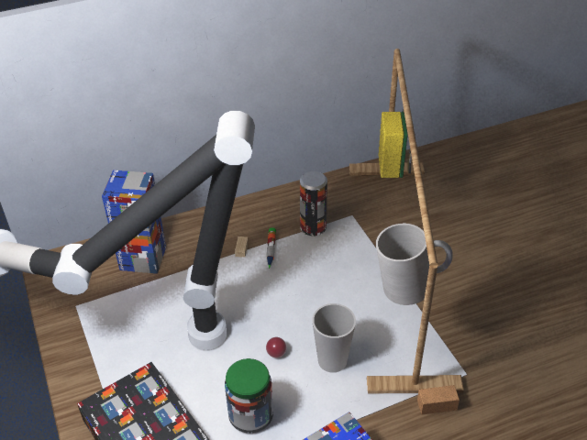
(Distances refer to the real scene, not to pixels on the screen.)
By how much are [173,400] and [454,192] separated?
76.3 centimetres

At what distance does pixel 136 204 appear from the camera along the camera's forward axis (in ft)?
3.847

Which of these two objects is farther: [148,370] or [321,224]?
[321,224]

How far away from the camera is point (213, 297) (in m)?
1.341

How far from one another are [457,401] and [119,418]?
542mm

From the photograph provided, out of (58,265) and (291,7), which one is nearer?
(58,265)

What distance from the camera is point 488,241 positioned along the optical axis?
1622mm

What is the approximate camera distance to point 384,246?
4.166 feet

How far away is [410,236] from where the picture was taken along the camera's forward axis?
1.267 metres

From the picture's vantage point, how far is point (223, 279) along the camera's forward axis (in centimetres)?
155.7

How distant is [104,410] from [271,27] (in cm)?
82.9

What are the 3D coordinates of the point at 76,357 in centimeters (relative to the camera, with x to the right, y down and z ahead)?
(-38.1, 24.3, 143.3)

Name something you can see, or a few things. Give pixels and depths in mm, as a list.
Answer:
- cup (333,325): 1395 mm
- can (313,203): 1567 mm

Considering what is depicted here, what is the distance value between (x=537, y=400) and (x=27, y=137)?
1.075 meters

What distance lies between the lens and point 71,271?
3.900 ft

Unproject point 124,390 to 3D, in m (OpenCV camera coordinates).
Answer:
(-0.274, 0.277, 1.318)

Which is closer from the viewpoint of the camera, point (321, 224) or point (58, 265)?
point (58, 265)

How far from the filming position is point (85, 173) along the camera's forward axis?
1731mm
